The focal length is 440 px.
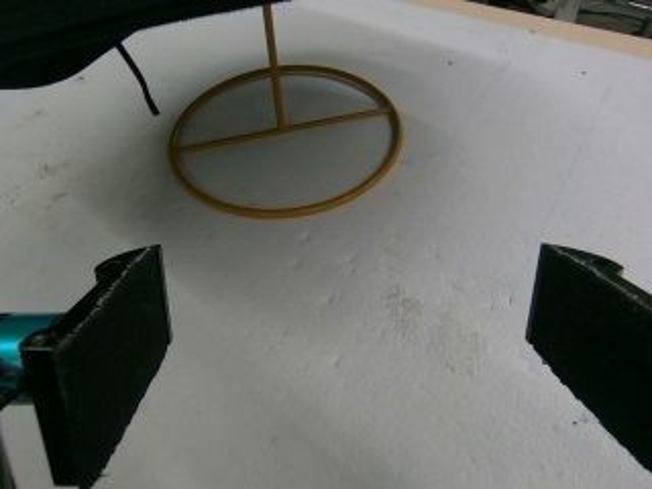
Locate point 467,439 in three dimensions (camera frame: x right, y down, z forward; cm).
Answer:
(5.6, 7.7, 17.7)

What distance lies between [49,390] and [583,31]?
440mm

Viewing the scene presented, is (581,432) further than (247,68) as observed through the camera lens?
No

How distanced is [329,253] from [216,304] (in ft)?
0.209

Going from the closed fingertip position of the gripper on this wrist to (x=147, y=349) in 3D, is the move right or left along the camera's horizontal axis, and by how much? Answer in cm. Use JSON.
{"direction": "left", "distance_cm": 3.7}

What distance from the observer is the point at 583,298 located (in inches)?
3.38

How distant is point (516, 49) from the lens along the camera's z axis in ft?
1.163

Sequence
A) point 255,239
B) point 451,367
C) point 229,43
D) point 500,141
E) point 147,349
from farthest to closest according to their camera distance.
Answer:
1. point 229,43
2. point 500,141
3. point 255,239
4. point 451,367
5. point 147,349

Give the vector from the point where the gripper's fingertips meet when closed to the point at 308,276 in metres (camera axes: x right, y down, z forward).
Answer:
(-0.012, 0.010, 0.115)

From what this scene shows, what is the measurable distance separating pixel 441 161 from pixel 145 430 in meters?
0.217

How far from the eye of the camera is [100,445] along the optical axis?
0.223ft

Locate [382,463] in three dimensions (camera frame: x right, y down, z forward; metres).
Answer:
(0.021, 0.085, 0.172)

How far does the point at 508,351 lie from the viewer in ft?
0.655

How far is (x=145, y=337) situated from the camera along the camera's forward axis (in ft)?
0.276

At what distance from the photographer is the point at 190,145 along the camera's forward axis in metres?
0.294

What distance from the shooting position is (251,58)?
36.6cm

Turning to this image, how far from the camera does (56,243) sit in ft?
0.814

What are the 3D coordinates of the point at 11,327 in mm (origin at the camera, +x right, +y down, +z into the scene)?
(-51, 13, 69)

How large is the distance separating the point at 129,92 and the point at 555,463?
0.361 metres

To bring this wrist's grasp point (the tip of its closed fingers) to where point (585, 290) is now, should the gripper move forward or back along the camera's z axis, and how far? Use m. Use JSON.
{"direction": "back", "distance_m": 0.027}

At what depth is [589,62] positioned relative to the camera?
339mm

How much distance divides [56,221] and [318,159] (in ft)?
0.543

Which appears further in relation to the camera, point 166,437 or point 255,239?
point 255,239

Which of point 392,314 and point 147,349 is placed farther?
point 392,314

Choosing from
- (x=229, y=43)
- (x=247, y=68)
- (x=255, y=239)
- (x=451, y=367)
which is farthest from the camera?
(x=229, y=43)

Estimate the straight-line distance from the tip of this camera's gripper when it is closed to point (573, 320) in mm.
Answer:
52

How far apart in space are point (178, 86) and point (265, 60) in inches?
2.94
